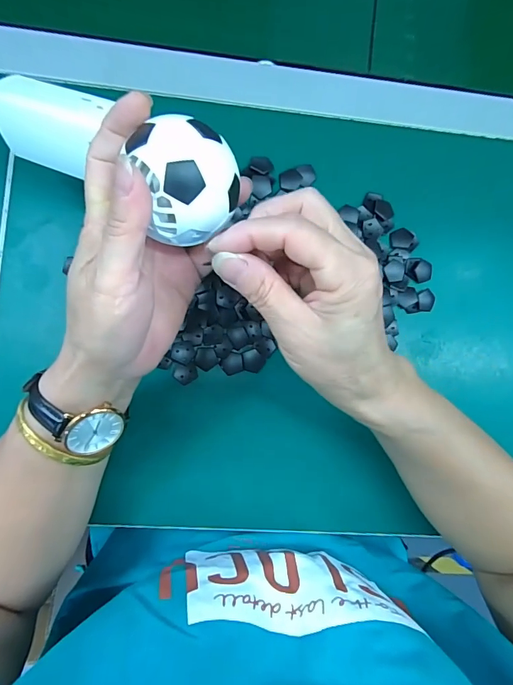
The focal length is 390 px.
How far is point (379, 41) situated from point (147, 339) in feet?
1.123

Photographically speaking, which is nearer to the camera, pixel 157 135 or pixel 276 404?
pixel 157 135

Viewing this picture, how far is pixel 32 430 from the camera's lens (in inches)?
8.62

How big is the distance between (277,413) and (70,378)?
0.165 m

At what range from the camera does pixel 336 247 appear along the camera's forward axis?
0.178 meters

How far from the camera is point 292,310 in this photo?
0.194 meters

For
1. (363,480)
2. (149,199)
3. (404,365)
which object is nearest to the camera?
(149,199)

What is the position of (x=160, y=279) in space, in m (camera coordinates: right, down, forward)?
(-0.057, -0.037, 0.231)

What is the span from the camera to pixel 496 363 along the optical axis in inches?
13.13

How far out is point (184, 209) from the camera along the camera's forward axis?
18.9cm

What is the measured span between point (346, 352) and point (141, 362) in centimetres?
11.7

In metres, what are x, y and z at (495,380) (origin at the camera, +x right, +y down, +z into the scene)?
(0.204, 0.032, 0.331)

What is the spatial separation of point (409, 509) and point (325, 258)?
0.214m

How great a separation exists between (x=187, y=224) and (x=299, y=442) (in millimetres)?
199

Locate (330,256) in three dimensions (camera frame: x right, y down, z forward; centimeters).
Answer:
(3.4, -3.9, 17.7)

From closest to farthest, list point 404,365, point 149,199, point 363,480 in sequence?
point 149,199 < point 404,365 < point 363,480

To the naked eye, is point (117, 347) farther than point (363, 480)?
No

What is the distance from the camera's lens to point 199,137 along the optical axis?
18.5 centimetres

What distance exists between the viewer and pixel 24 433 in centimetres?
22.0

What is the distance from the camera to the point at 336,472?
1.025 feet

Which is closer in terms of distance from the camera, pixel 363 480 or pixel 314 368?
pixel 314 368

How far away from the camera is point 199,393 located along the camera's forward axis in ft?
1.022

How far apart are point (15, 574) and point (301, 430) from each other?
0.209 metres
